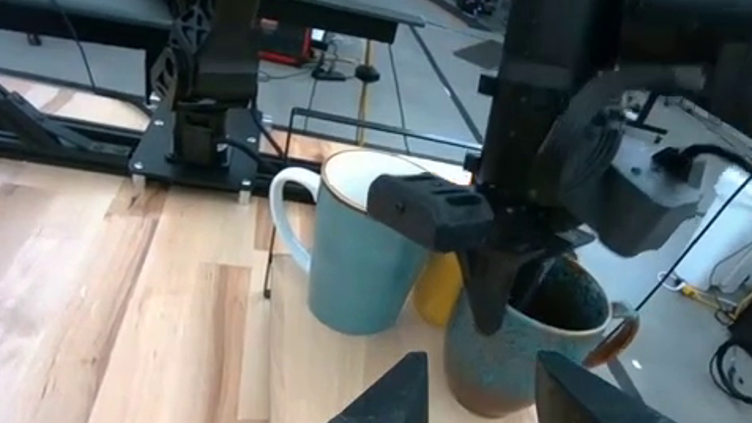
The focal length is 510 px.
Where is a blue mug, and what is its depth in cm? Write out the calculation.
Pixel: (364, 264)
Endpoints: (346, 152), (353, 333)
Apparent size = √((353 − 346)² + (333 − 152)²) = 181 px
True size ≈ 13.8 cm
Distance = focal length × true size / apparent size = 510 × 13.8 / 181 = 38.9 cm
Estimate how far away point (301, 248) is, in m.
0.412
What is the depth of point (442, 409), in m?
0.379
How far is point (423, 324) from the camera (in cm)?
44.3
